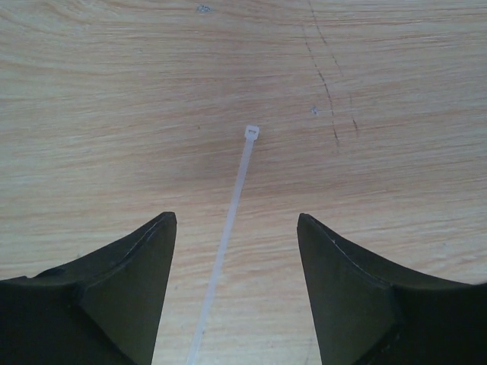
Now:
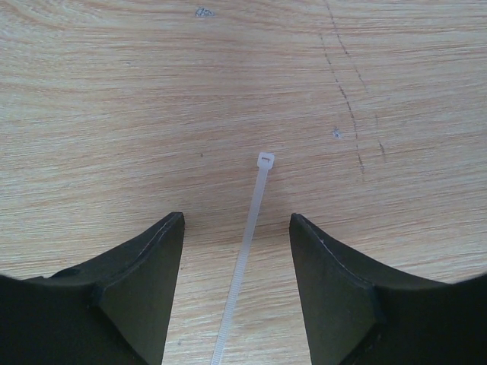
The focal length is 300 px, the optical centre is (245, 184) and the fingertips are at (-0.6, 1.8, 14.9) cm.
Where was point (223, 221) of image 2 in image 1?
[216, 184]
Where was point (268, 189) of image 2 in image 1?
[253, 158]
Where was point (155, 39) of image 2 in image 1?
[163, 31]
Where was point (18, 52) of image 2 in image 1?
[54, 43]
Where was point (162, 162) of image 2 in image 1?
[166, 133]
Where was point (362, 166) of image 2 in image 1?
[337, 140]
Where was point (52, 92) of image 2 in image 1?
[80, 74]
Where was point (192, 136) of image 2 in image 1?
[192, 111]
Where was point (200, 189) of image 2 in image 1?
[197, 156]
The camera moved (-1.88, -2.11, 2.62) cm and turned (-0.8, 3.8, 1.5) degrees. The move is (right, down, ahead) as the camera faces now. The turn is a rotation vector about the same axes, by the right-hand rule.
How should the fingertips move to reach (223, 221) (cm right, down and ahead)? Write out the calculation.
Match in image 1: (216, 184)
Lens distortion: small
Without the rotation = (216, 184) rotated by (0.8, -3.8, -1.5) degrees = (196, 181)
Disparity in y = 181 - 221 = -40 px
Pixels from centre = 181 - 184 = -3 px
Depth = (focal length × move down - pixels from centre × move ahead) / disparity = (300 × (-2.11) - (-3) × 2.62) / (-40) = (-633 - (-7.86)) / (-40) = -625.14 / (-40) = 15.6 cm
Right of the camera = (x - centre x) × depth / focal length = (223 - 245) × 15.6 / 300 = -1.1 cm
Down from the camera = (y - centre y) × depth / focal length = (221 - 184) × 15.6 / 300 = 1.9 cm
Offset = (right, down, depth) - fingertips = (-1.1, 1.9, 15.6) - (-0.6, 1.8, 14.9) = (-0.5, 0.1, 0.7) cm
If I closed now, would that point be between the fingertips? yes
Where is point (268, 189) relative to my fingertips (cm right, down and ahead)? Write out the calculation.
Match in image 1: (253, 158)
Lens distortion: small
Without the rotation = (253, 158) rotated by (0.8, -3.8, -1.5) degrees = (232, 154)
Disparity in x = 232 - 268 = -36 px
Pixels from centre = 232 - 245 = -13 px
Depth = (focal length × move right - pixels from centre × move ahead) / disparity = (300 × (-1.88) - (-13) × 2.62) / (-36) = (-564 - (-34.06)) / (-36) = -529.94 / (-36) = 14.7 cm
Right of the camera = (x - centre x) × depth / focal length = (268 - 245) × 14.7 / 300 = 1.1 cm
Down from the camera = (y - centre y) × depth / focal length = (189 - 184) × 14.7 / 300 = 0.2 cm
Offset = (right, down, depth) - fingertips = (1.1, 0.2, 14.7) - (-0.6, 1.8, 14.9) = (1.7, -1.6, -0.2) cm
If I closed now, would that point be between the fingertips? maybe
